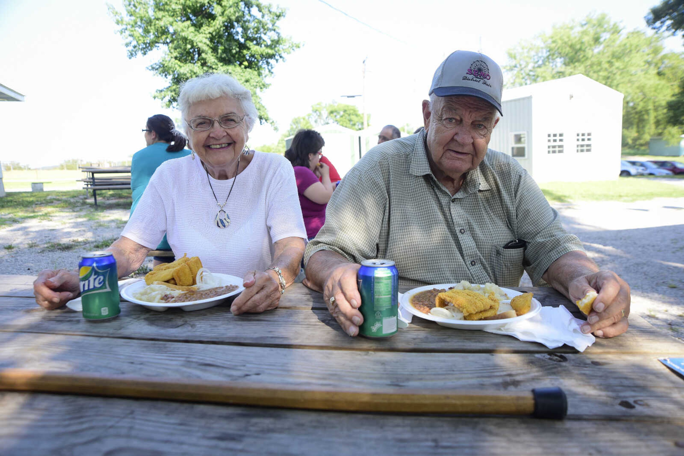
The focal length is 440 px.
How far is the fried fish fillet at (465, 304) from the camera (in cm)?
140.7
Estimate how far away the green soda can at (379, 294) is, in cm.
125.4
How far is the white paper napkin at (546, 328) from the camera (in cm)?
135.5
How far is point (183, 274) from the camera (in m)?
1.766
